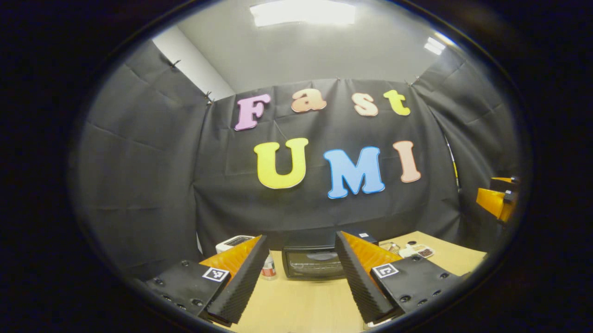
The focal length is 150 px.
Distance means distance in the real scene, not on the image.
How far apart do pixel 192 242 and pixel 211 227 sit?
209mm

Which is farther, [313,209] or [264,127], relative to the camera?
[264,127]

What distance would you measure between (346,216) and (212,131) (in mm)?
1216

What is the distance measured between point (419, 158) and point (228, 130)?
1.47 m

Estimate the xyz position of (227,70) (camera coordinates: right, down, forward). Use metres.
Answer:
(-1.287, -2.092, 1.916)

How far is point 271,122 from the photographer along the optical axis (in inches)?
39.06

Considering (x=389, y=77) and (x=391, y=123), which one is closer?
(x=391, y=123)

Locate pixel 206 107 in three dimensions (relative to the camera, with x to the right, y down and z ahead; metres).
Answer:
(-0.855, -0.667, 1.098)

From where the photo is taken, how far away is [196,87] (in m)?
1.00

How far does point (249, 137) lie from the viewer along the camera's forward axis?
0.99 meters

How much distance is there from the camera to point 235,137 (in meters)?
1.00

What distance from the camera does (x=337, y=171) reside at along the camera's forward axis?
2.836ft

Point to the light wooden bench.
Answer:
(301,305)

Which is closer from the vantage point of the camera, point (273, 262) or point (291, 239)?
point (273, 262)

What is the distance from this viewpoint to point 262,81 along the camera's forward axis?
90.13 inches

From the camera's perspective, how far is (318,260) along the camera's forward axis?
449mm

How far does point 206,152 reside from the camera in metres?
0.99

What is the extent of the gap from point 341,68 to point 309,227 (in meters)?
2.67
